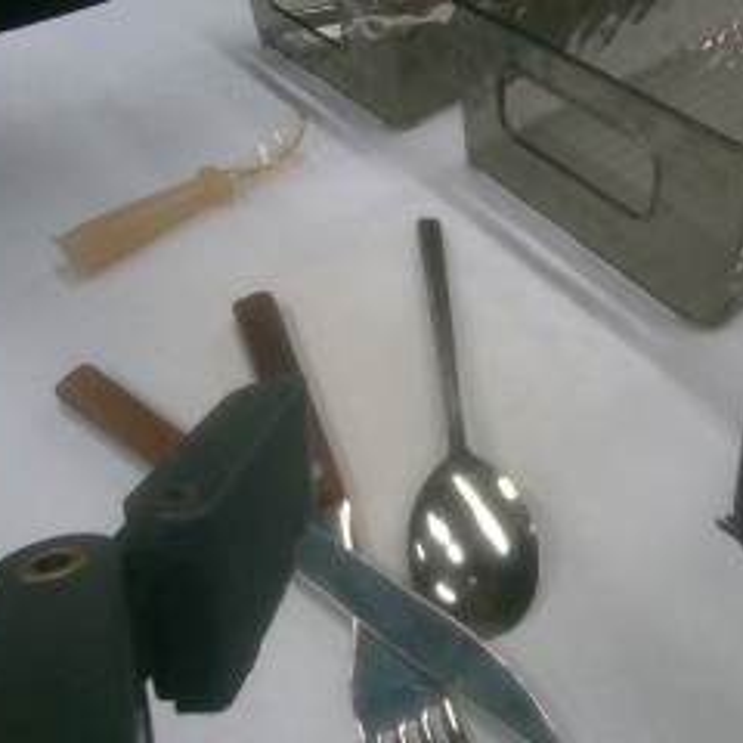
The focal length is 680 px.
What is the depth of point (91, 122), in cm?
36.4
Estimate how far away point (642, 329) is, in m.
0.252
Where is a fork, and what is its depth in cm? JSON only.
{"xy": [404, 704], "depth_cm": 17.3}
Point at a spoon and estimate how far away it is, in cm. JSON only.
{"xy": [106, 239], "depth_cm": 28.9}
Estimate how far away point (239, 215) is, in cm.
30.8
